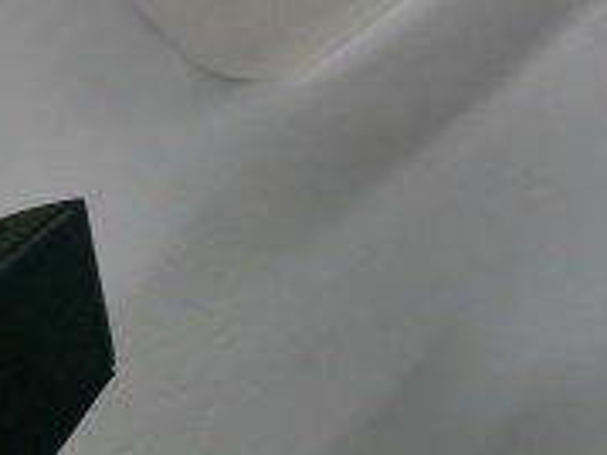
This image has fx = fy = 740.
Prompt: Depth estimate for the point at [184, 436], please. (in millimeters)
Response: 148 mm

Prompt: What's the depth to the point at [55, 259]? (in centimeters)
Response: 8.8 cm

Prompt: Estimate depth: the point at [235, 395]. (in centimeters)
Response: 14.9 cm

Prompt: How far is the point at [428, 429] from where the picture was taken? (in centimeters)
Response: 13.3 cm

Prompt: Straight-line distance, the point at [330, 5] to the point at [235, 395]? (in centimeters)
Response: 9.1 cm

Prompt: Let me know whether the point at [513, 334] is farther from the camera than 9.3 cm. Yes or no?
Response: yes

